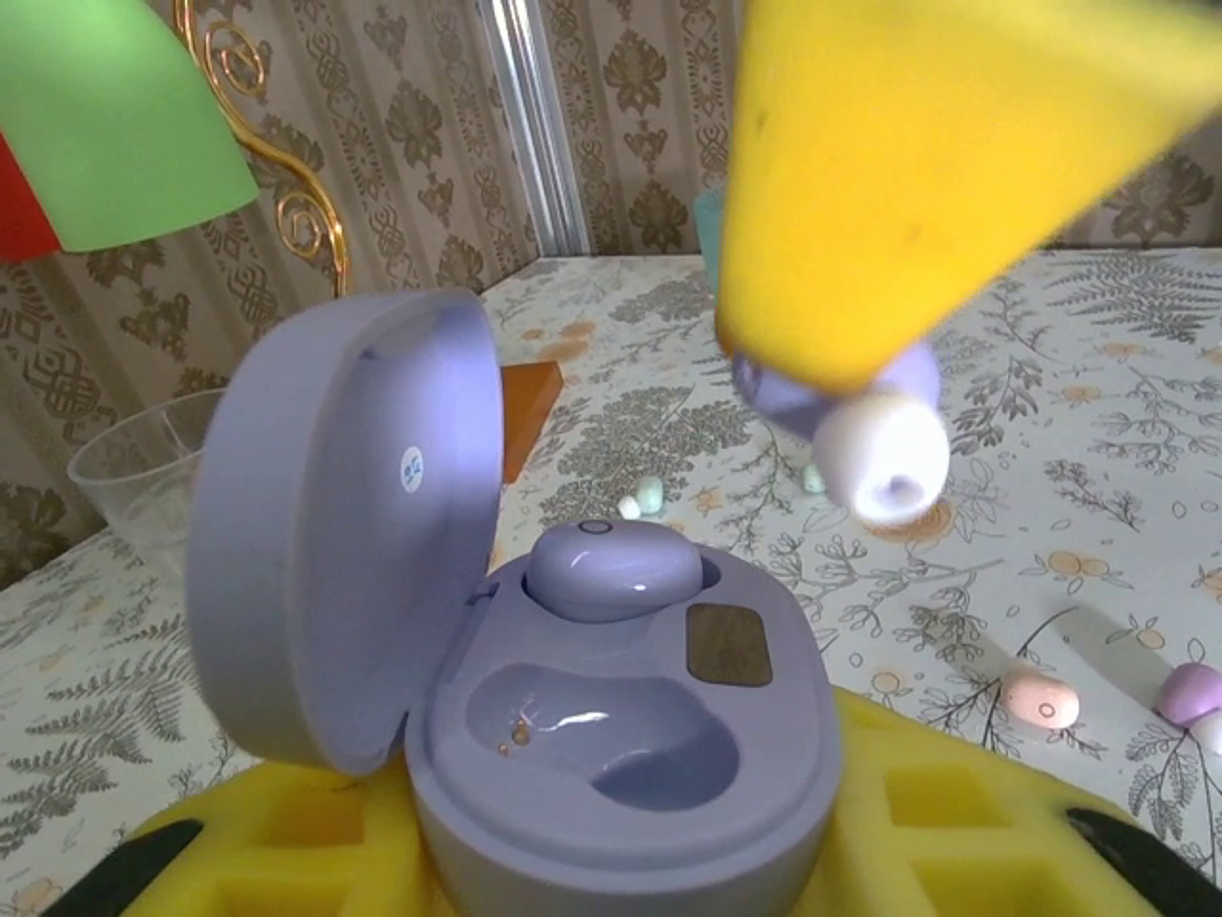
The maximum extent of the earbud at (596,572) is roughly 2 cm.
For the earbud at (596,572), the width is 1 cm.
